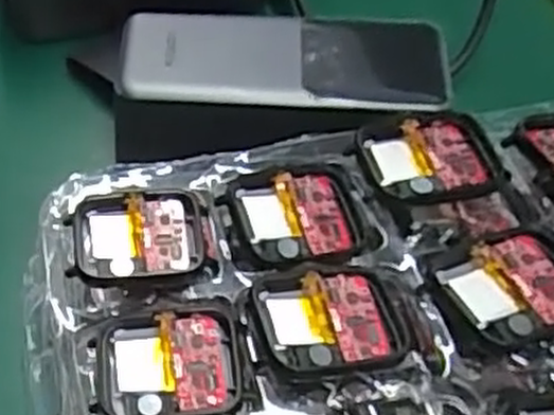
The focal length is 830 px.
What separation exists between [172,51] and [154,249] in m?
0.106

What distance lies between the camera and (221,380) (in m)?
0.248

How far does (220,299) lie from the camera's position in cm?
26.8

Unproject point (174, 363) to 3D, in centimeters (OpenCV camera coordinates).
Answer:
(-3.1, 4.7, 24.9)

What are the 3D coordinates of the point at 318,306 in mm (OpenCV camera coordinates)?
(12, 31, 268)

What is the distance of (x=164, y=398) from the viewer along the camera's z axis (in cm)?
24.2

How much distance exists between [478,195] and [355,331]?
70 mm

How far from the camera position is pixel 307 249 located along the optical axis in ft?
0.941

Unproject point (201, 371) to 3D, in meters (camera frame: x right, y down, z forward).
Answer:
(-0.022, 0.049, 0.248)

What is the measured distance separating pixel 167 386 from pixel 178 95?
5.27 inches

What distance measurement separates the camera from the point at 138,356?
25.2 cm

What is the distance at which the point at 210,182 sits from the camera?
304mm

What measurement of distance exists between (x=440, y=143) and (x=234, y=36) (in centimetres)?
9.6

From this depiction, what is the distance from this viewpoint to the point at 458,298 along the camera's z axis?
0.898ft

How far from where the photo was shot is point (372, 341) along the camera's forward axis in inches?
10.35

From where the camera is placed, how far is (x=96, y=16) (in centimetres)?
41.9

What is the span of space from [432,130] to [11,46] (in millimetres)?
213
